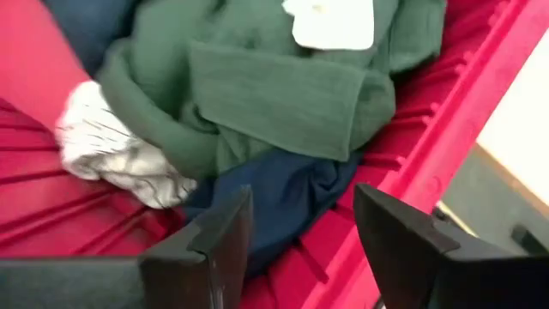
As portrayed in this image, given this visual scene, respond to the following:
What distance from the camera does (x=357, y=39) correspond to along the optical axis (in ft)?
0.52

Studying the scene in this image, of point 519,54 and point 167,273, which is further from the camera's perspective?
point 519,54

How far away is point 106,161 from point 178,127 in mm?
84

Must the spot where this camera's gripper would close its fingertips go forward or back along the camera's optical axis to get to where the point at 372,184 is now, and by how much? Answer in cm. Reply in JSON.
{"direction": "forward", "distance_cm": 3.1}

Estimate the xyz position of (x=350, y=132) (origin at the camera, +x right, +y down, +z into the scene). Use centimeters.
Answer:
(4.2, -1.2, 15.1)

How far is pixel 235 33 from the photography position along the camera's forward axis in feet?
0.58

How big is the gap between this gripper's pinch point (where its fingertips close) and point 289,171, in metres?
0.05

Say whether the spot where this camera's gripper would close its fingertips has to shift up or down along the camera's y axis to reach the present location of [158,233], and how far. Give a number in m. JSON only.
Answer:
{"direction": "down", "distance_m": 0.049}

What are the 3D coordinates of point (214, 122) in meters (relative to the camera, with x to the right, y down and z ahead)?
(-0.037, -0.021, 0.178)

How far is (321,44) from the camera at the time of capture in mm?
161

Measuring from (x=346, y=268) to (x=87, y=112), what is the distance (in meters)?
0.21

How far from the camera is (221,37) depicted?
18.0cm

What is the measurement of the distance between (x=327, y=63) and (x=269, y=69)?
3.2 cm

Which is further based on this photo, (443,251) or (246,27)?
(246,27)

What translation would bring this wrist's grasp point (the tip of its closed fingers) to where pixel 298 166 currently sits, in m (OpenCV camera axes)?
(0.004, -0.012, 0.053)

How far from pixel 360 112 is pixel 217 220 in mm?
106

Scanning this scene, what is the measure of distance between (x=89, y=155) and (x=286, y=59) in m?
0.17

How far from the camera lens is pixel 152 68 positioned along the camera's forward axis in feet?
0.65

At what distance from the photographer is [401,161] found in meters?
0.13

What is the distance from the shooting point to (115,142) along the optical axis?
21.6cm

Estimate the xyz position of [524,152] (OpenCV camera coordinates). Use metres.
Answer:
(0.345, -0.004, 0.380)

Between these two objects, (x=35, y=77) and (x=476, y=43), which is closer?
(x=476, y=43)

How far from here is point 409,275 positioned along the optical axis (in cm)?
7.1

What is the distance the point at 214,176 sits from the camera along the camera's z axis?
0.20 metres

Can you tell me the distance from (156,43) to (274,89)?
0.10m

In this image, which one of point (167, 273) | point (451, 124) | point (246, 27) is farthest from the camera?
point (246, 27)

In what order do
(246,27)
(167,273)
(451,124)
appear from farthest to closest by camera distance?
1. (246,27)
2. (451,124)
3. (167,273)
